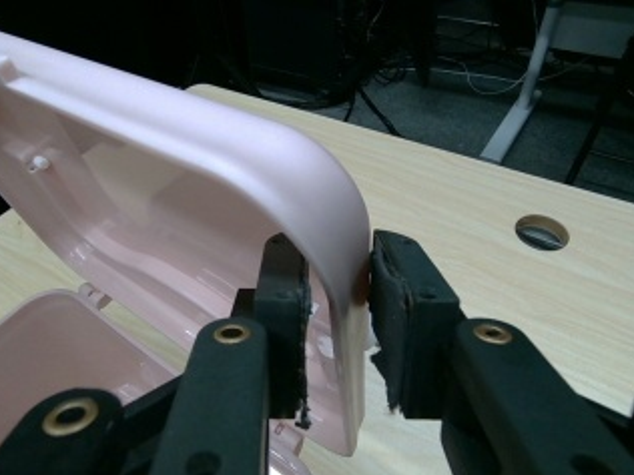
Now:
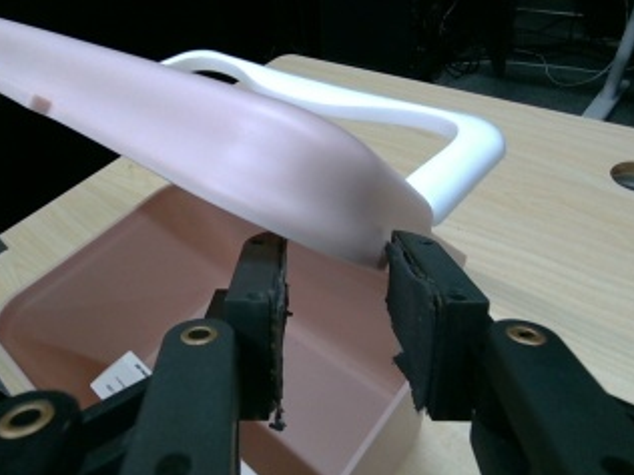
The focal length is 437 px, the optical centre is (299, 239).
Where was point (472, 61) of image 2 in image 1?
[399, 68]
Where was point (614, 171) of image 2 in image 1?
[519, 224]
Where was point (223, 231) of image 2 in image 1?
[103, 338]
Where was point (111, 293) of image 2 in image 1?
out of view
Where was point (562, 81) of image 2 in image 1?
[483, 89]
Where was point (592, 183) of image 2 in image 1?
[498, 240]
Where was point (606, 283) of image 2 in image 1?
hidden
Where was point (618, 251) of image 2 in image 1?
[521, 318]
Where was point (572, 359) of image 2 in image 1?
on the gripper
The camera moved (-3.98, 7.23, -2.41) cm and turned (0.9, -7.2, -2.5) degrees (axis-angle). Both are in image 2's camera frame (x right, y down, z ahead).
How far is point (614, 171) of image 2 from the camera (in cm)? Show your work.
Match in image 1: (519, 224)
Lens distortion: small
Corrected for the turn = (519, 224) rotated by (-0.9, 7.2, 2.5) degrees = (593, 242)
Parallax in y = 242 − 171 = 71 px
Pixels from centre = 242 − 239 = 3 px
Depth = (focal length × move down − pixels from centre × move ahead) / parallax = (437 × 7.23 − 3 × (-2.41)) / 71 = (3159.51 − (-7.23)) / 71 = 3166.74 / 71 = 44.6 cm
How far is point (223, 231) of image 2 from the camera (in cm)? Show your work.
Match in image 1: (103, 338)
Lens distortion: small
Corrected for the turn = (103, 338) rotated by (-0.9, 7.2, 2.5) degrees = (161, 333)
Parallax in y = 333 − 231 = 102 px
Pixels from centre = 333 − 239 = 94 px
Depth = (focal length × move down − pixels from centre × move ahead) / parallax = (437 × 7.23 − 94 × (-2.41)) / 102 = (3159.51 − (-226.54)) / 102 = 3386.05 / 102 = 33.2 cm
